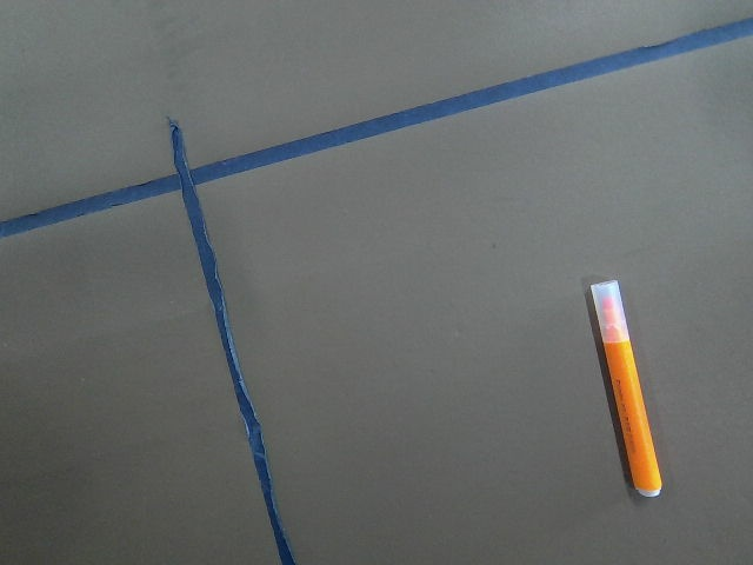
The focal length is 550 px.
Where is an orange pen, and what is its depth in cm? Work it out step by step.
Location: (607, 300)
Edges: (603, 283), (650, 496)
Apparent size = √((650 - 603)² + (496 - 283)²) = 218 px
Actual size ≈ 13.2 cm
Distance = focal length · actual size / apparent size = 550 · 13.2 / 218 = 33.3 cm
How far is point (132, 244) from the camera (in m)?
0.346
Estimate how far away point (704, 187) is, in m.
0.332
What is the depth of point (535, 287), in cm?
33.8
